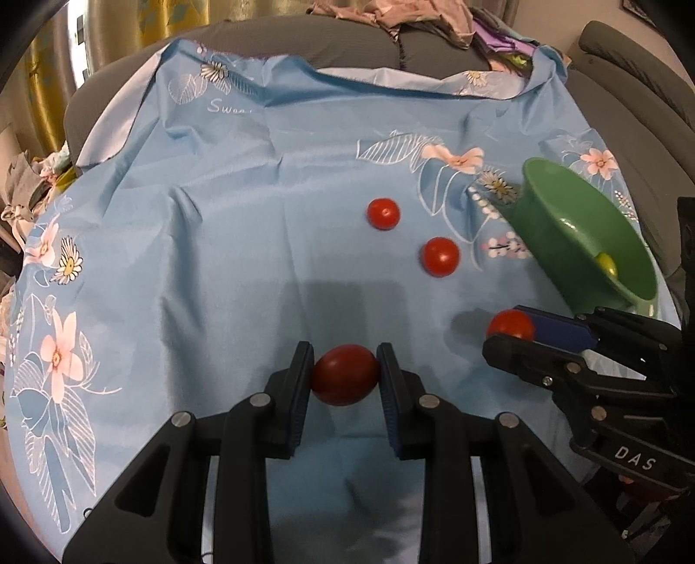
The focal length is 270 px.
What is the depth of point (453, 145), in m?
0.336
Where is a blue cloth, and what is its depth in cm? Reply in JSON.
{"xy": [177, 277], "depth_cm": 16.1}
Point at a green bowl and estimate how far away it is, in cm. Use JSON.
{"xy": [560, 204], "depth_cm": 25.3}
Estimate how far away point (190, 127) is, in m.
0.294
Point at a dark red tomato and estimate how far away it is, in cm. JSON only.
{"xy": [343, 376], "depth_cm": 10.0}
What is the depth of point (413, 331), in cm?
17.8
